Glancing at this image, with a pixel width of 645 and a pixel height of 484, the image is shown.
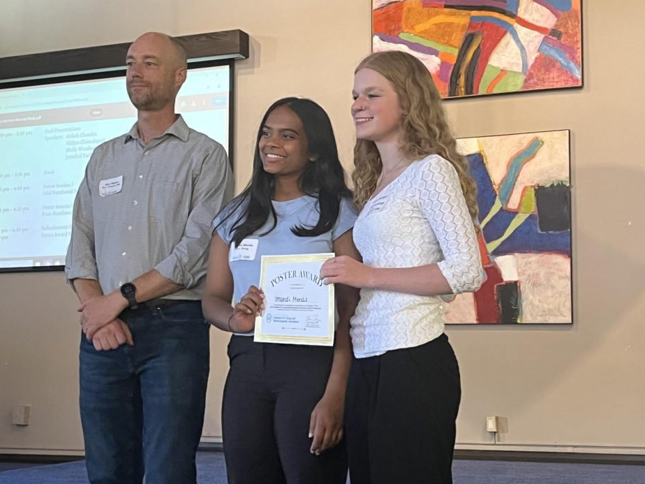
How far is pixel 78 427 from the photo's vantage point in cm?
531

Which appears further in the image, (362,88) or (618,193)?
(618,193)

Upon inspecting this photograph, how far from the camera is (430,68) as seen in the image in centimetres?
472

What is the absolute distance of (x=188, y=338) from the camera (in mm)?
2197

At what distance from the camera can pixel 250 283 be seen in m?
2.04

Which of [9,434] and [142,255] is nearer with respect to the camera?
[142,255]

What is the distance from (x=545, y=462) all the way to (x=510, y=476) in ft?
2.02

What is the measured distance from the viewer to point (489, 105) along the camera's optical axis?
4.65 meters

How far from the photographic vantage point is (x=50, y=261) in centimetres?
544

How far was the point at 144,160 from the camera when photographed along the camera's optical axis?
2.34 meters

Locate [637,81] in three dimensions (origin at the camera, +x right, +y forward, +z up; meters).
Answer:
(1.54, 4.40, 0.79)

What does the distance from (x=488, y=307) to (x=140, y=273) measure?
2.66 m

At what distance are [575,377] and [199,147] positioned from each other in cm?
274

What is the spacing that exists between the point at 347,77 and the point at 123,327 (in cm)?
304

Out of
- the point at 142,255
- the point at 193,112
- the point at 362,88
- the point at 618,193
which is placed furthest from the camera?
the point at 193,112

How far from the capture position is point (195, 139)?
2.36m

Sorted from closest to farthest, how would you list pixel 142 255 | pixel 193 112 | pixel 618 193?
pixel 142 255, pixel 618 193, pixel 193 112

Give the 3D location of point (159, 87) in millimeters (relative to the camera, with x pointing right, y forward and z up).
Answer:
(-418, 2332, 395)

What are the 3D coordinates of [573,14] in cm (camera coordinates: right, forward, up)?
(125, 448, 113)

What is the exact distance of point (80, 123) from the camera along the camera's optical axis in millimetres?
5458

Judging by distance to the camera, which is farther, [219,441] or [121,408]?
[219,441]

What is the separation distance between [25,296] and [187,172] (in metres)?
3.54

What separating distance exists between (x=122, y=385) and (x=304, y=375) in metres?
0.54
